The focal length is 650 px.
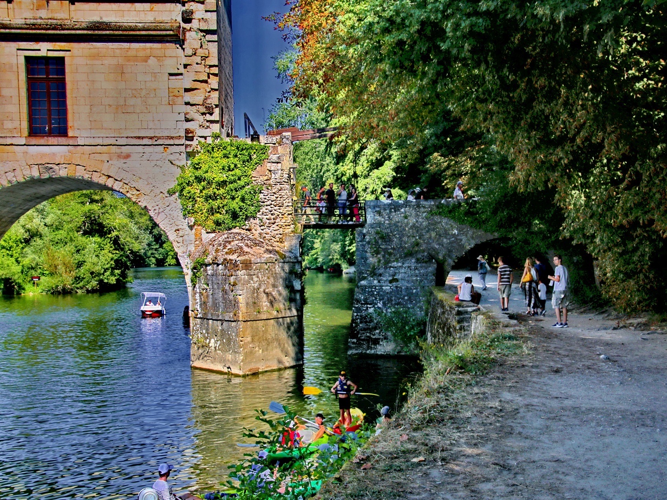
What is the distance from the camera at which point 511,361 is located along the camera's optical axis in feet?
26.6

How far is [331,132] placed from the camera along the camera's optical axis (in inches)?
991

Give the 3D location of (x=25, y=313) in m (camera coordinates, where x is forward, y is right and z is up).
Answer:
(31.10, -14.63, -3.00)

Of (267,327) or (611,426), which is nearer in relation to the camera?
(611,426)

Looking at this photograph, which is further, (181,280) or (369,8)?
(181,280)

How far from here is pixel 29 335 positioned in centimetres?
2402

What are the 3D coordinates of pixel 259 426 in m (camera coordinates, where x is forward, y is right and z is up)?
(12.79, -1.45, -3.46)

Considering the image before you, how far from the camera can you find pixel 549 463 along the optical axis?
4631mm

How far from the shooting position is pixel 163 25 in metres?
16.4

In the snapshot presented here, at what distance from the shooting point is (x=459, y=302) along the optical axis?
47.0ft

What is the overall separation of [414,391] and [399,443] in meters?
2.82

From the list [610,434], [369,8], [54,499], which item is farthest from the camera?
[369,8]

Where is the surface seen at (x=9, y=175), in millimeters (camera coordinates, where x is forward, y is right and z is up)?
(16557, -8182, 1873)

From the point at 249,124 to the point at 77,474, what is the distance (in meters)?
12.8

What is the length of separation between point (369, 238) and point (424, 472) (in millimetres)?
16043

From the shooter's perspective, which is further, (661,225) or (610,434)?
(661,225)

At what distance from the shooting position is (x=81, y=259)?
41955mm

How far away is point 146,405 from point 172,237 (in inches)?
184

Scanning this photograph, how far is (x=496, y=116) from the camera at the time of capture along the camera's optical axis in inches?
455

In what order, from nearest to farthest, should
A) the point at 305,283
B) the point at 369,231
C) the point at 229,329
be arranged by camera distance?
the point at 229,329, the point at 369,231, the point at 305,283

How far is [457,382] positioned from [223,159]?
11.7 m

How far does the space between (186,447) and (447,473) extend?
26.9ft

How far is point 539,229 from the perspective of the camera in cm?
1683
